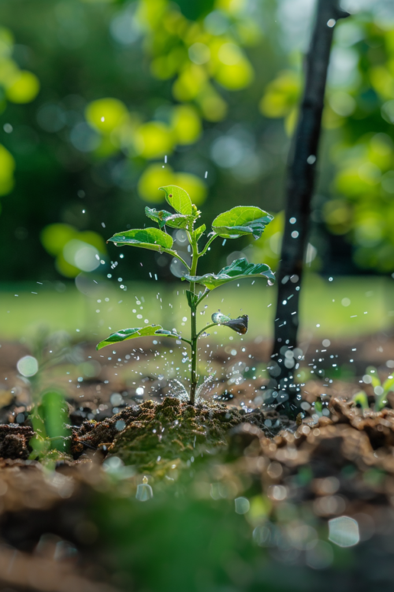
**How much deeper does the spot at pixel x=294, y=180 sit in the image than the green leaf near x=232, y=274? In metres, please. Round it. Tell me briefly.**
Estimated 0.19 metres.

**Please compute the straight-line distance between the spot at pixel x=293, y=203 and the small green sprout near x=207, y=281. In metres, please. Round it. Answer in a sentence.**
The distance is about 0.25 metres.

**Which sits further from the lens, the small green sprout near x=207, y=281 or the spot at pixel x=293, y=203? Answer in a sentence.**
The spot at pixel x=293, y=203, it's more distant.

**Along the viewing direction, how far away is the thin green stalk near x=194, y=319? In metres, please. Round it. Tell me briefly.**
Around 0.53 metres.

**depth from camera for the spot at pixel x=287, y=260
In metres, please. Round it. Answer in a sentence.**
That's 0.70 metres.

**Could you tell me how far apart the spot at pixel x=289, y=499 and the green leaf near x=232, y=274 really are? In metres, please. Round it. Answer in a sentence.**
I'd say 0.20 metres.

**Any idea how far the spot at pixel x=294, y=180 is from the thin green stalk near x=194, y=319? In metres, please. Round it. Tell me briefly.**
Straight line: 0.25 metres.

**Can you tell how far the spot at pixel x=289, y=499 is from the camera? In metres, please. Round it. Answer in a sentence.**
I'd estimate 0.36 metres.

